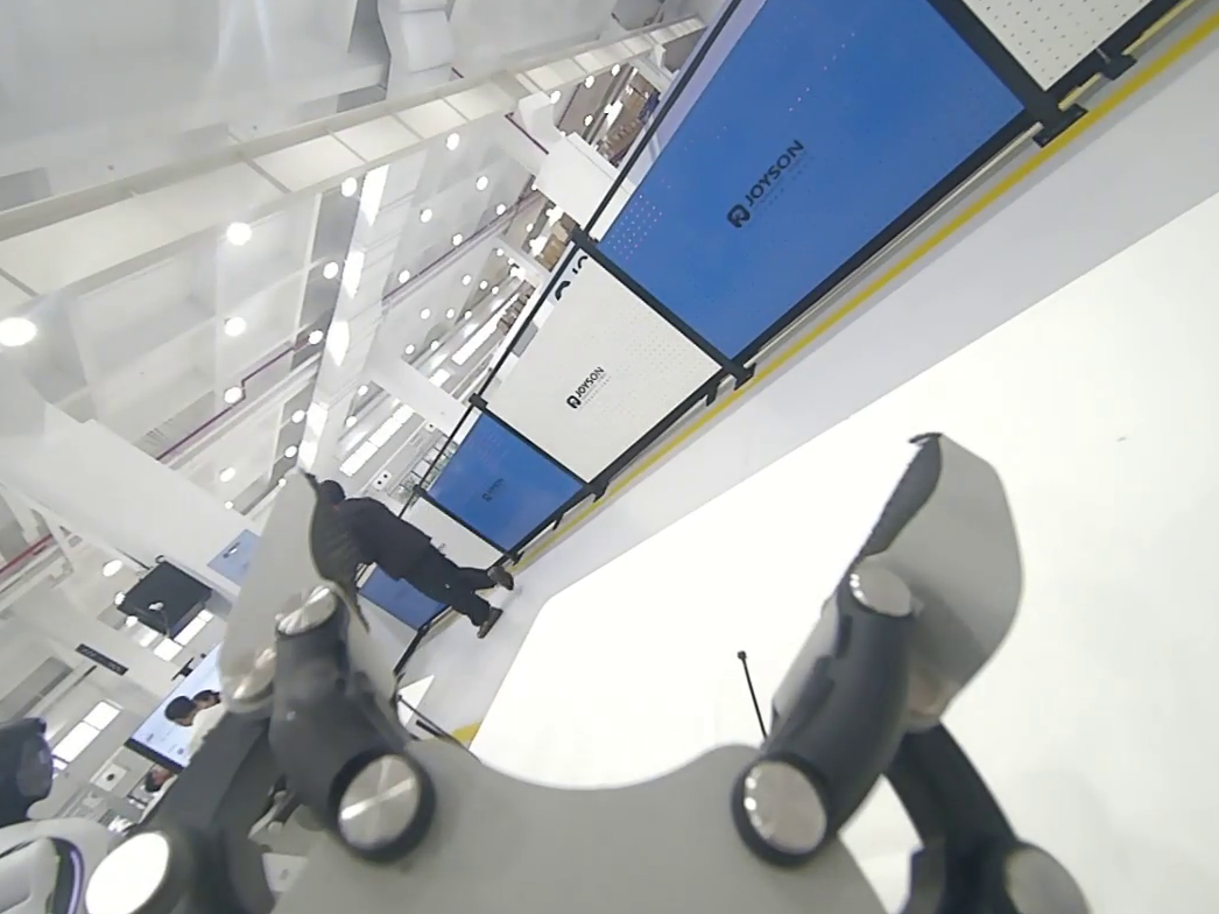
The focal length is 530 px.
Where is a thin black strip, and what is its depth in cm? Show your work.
Position in the image: (584, 244)
Edges: (573, 232), (736, 375)
Size in pixels = sqrt((736 - 573)^2 + (375 - 232)^2) = 217 px
True size ≈ 107.5 cm
Depth = focal length * true size / size in pixels = 530 * 107.5 / 217 = 262.6 cm
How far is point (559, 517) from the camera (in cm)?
380.4
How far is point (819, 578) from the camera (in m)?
0.38
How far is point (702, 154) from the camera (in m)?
2.15
